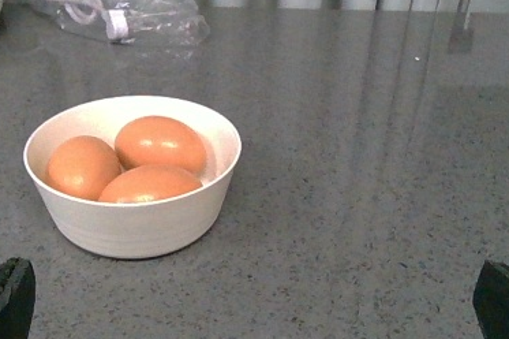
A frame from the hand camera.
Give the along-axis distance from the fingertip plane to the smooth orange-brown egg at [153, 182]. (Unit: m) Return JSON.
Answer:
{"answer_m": 0.154}
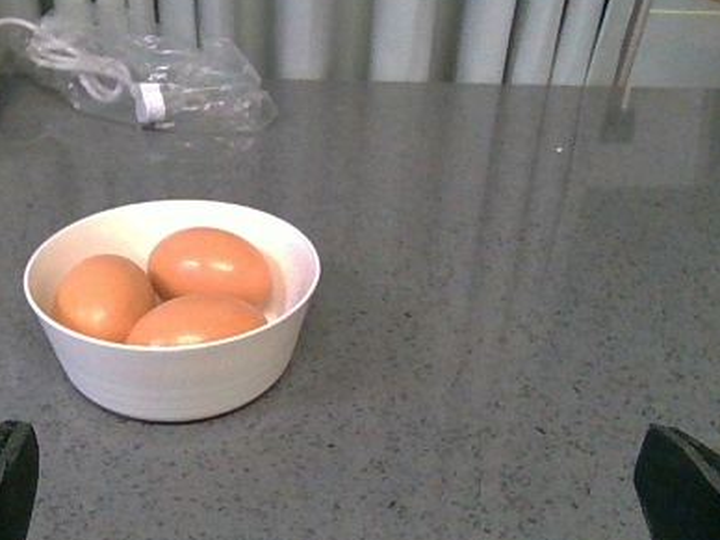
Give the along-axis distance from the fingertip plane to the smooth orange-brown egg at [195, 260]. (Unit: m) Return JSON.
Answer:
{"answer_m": 0.207}
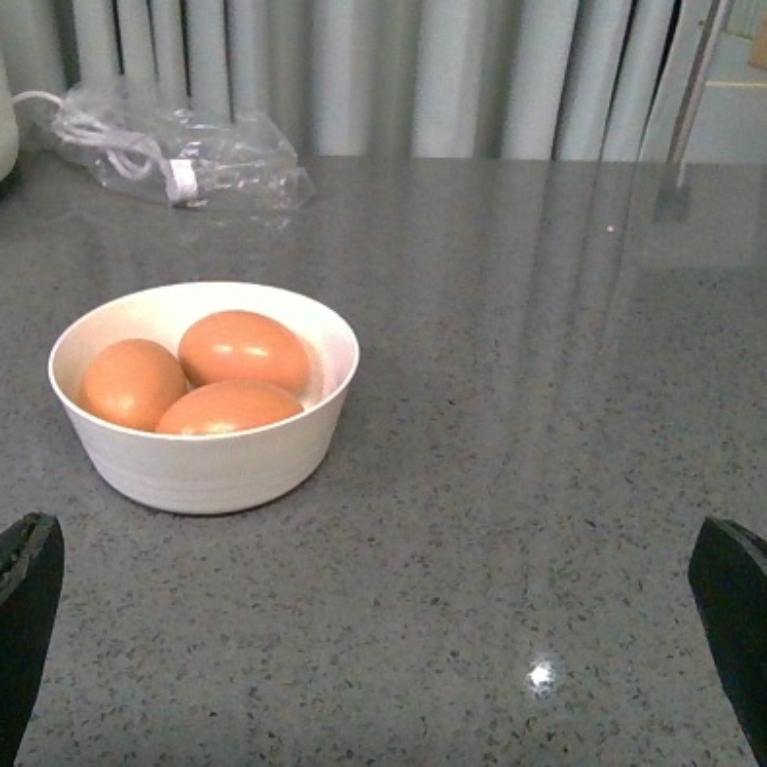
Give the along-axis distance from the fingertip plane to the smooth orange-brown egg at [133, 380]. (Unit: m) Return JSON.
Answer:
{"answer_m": 0.175}
